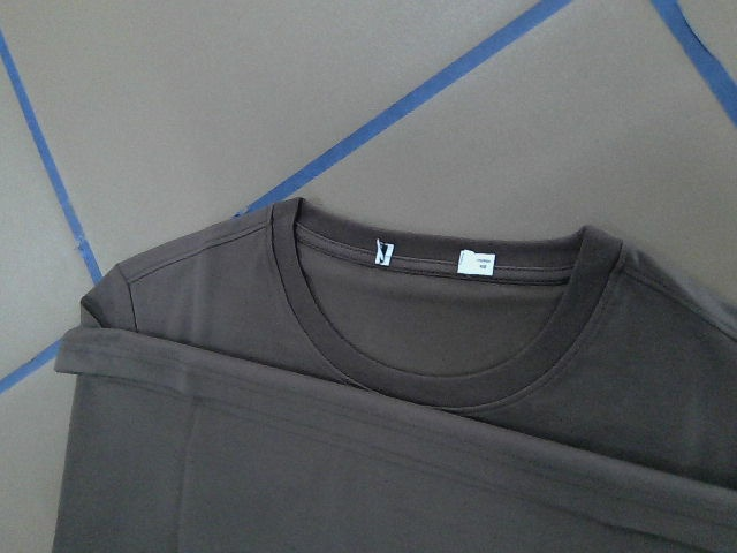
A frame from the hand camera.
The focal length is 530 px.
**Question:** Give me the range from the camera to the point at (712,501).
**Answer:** 0.252 m or so.

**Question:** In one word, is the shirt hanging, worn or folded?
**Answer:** Folded

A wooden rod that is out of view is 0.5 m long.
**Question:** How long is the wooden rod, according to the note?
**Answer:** 0.5 m

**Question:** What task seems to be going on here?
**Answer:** A T-shirt seems to be in the middle of being folded on a flat surface.

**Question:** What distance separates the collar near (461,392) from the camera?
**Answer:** Looks like 0.297 m.

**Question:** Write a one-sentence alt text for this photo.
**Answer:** A dark brownish-grey crew-neck shirt with white neck labels lies on a beige surface marked with blue lines.

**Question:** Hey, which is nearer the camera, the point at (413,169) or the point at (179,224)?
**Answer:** The point at (413,169) is in front.

